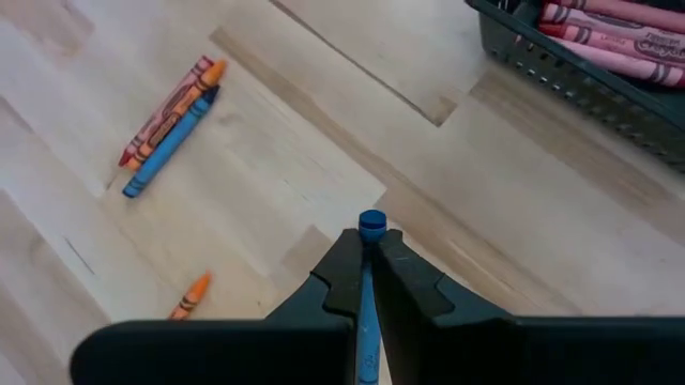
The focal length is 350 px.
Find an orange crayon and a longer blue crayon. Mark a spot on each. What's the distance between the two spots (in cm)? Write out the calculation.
Orange crayon: pixel (208, 80), depth ≈ 21.7 cm
Longer blue crayon: pixel (165, 150), depth ≈ 21.8 cm
Gap across the image ≈ 5.1 cm
Depth gap = 21.8 - 21.7 = 0.1 cm
Total distance = sqrt(gap across the image^2 + depth gap^2) = sqrt(5.1^2 + 0.1^2) = 5.1 cm
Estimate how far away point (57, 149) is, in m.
0.242
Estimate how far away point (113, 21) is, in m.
0.245
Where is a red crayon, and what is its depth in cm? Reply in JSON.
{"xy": [643, 49], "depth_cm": 16.9}
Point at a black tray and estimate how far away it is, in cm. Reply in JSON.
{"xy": [638, 107], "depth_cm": 13.4}
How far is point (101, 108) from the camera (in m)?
0.239
